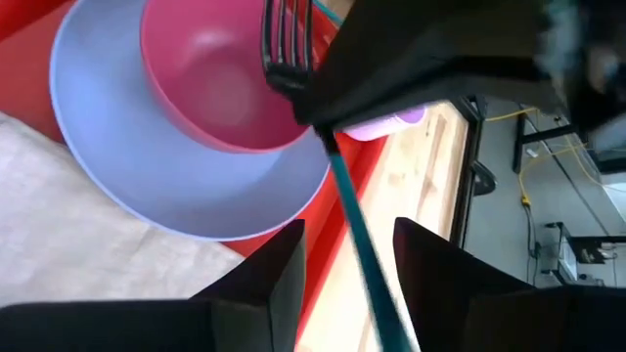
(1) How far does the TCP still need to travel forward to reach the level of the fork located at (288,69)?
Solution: 4.6 cm
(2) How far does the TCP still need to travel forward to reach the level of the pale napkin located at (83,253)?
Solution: 9.7 cm
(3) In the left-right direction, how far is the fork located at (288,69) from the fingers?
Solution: Left 2.4 cm
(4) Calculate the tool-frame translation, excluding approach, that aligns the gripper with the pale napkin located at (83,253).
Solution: Left 18.1 cm, down 7.6 cm
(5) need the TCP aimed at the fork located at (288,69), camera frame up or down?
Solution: Up
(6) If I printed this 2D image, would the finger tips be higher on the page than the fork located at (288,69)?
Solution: No
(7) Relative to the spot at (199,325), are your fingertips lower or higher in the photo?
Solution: Higher
